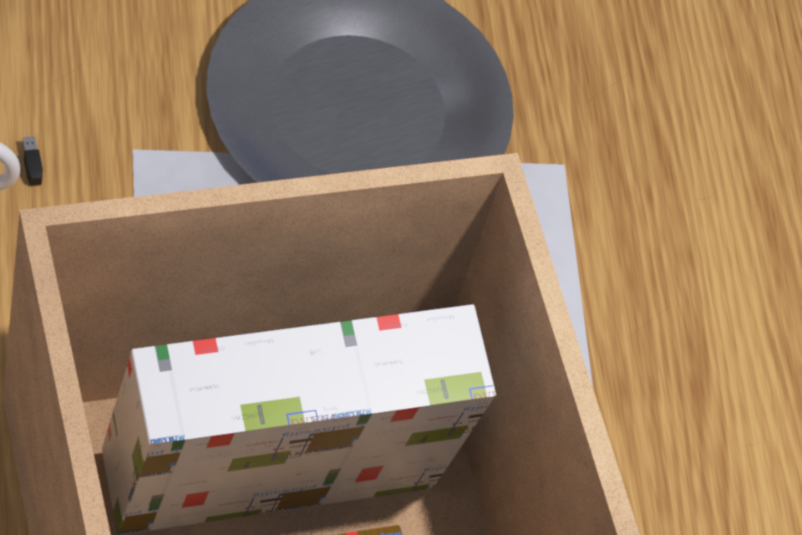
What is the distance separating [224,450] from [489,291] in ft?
0.672

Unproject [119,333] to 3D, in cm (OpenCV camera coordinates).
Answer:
(-17.3, 4.1, 162.7)

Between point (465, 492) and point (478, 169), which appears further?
point (465, 492)

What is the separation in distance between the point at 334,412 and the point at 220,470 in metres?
0.089

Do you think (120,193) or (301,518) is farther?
(120,193)

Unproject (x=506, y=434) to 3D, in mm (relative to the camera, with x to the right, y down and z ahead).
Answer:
(65, 103, 1630)

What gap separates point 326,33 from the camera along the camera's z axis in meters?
1.878

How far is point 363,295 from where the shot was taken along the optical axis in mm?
1661

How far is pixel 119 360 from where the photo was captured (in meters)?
1.656

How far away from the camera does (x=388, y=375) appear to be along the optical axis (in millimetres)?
1540

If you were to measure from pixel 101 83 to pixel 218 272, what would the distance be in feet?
0.943

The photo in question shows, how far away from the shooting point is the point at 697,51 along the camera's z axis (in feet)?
6.347

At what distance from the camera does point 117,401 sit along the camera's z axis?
1584 millimetres

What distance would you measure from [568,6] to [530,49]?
2.08 inches

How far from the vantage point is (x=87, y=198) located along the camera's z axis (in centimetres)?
177.7

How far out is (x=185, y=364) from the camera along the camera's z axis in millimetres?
1517

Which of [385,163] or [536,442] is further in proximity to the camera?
[385,163]
